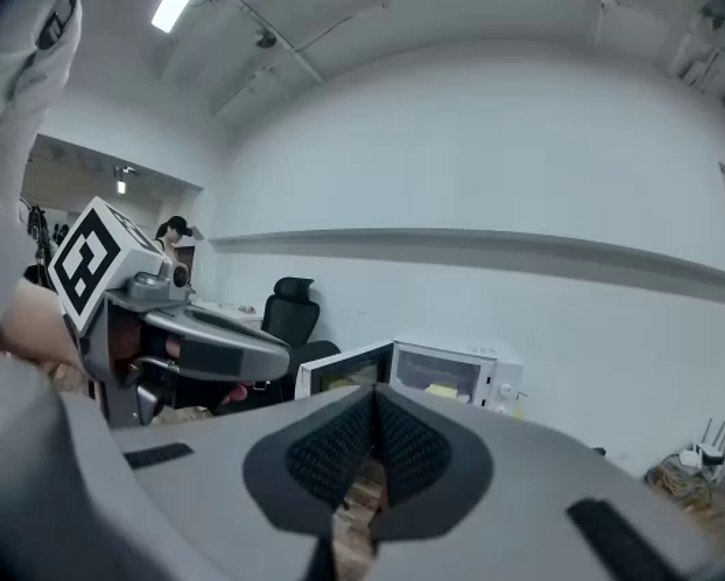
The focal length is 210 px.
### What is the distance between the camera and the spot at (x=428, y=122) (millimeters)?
1018 mm.

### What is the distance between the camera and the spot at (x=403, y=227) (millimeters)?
1068 mm.

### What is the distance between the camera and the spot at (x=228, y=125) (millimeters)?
2302 mm.

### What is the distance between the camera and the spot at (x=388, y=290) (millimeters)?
1260 mm.

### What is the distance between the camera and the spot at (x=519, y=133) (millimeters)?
763 mm.

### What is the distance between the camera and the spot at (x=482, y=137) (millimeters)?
865 mm.

